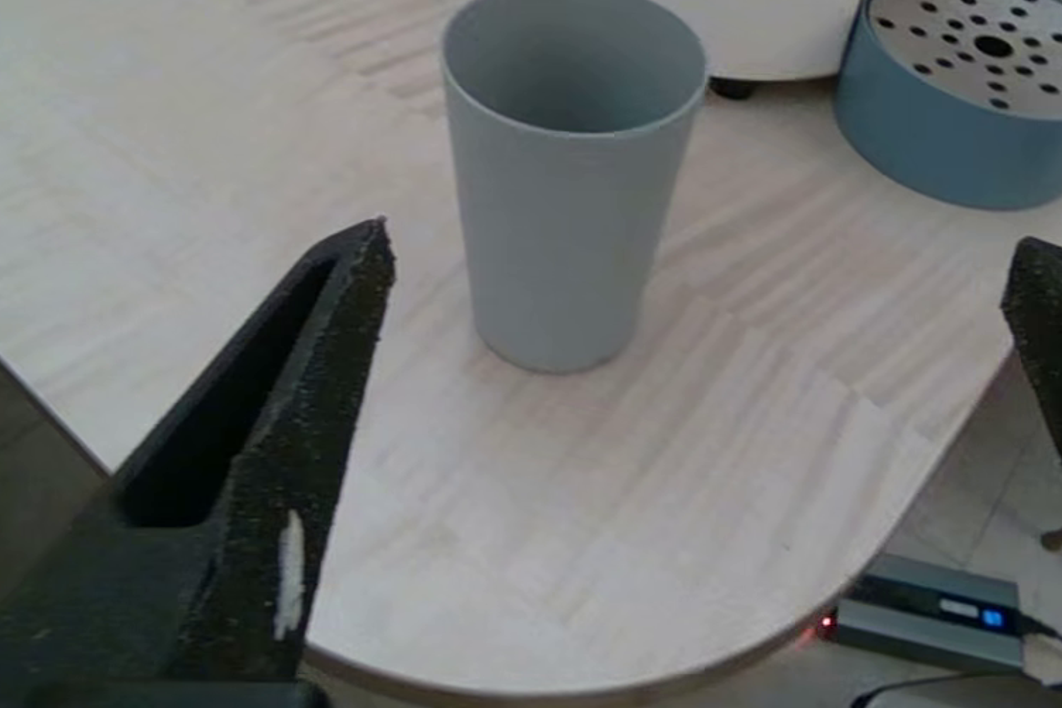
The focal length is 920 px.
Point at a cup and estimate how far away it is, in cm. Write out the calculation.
Pixel: (568, 171)
Endpoints: (455, 177), (677, 177)
Span in pixels = 677 − 455 = 222 px
Actual span ≈ 6.7 cm
Depth = focal length × actual span ÷ span in pixels = 920 × 6.7 ÷ 222 = 27.8 cm
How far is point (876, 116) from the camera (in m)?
0.42
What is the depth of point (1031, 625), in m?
1.06
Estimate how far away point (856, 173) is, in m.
0.43
